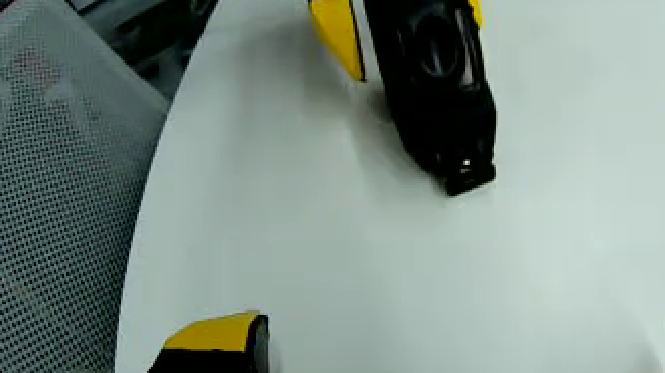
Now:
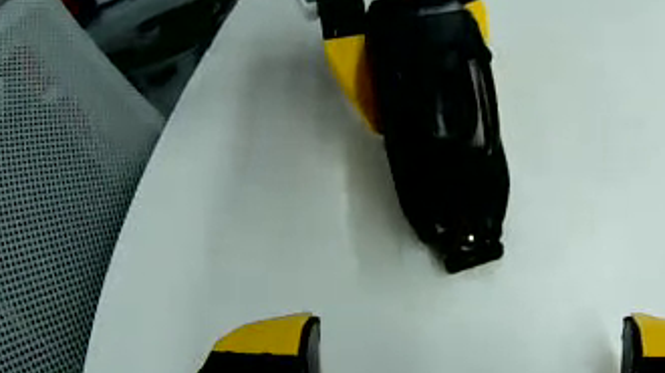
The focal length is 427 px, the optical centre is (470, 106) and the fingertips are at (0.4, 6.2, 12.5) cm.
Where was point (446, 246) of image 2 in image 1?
[446, 172]
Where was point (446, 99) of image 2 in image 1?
[439, 45]
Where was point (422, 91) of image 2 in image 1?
[418, 36]
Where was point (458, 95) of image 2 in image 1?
[448, 43]
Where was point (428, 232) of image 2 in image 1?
[428, 162]
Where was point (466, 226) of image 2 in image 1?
[462, 154]
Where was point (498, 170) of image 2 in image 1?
[486, 103]
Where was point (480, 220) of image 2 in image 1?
[473, 145]
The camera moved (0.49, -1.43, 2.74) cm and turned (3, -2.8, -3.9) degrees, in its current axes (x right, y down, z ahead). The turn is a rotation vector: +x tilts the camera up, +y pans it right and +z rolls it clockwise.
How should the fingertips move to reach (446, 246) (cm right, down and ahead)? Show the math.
In image 1: (446, 172)
Lens distortion: too large to triangulate
Depth by eye ≈ 16.4 cm
Right of the camera ≈ -1.0 cm
Down from the camera ≈ 5.6 cm
Offset = (right, down, depth) − fingertips = (-1.0, 5.6, 16.4) − (0.4, 6.2, 12.5) = (-1.4, -0.6, 3.9) cm
Between the fingers? no
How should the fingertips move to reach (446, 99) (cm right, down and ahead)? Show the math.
In image 1: (439, 45)
Lens distortion: small
With the camera's turn undone = (439, 45) rotated by (-3, 2.8, 3.9) degrees = (463, 67)
Disparity in y = 67 − 99 = -32 px
Pixels from centre = 67 − 106 = -39 px
Depth = (focal length × move down − pixels from centre × move ahead) ÷ disparity = (427 × (-1.43) − (-39) × 2.74) ÷ (-32) = (-610.61 − (-106.86)) ÷ (-32) = -503.75 ÷ (-32) = 15.7 cm
Right of the camera = (x − centre x) × depth ÷ focal length = (446 − 470) × 15.7 ÷ 427 = -0.9 cm
Down from the camera = (y − centre y) × depth ÷ focal length = (99 − 106) × 15.7 ÷ 427 = -0.3 cm
Offset = (right, down, depth) − fingertips = (-0.9, -0.3, 15.7) − (0.4, 6.2, 12.5) = (-1.3, -6.5, 3.2) cm
Between the fingers? no
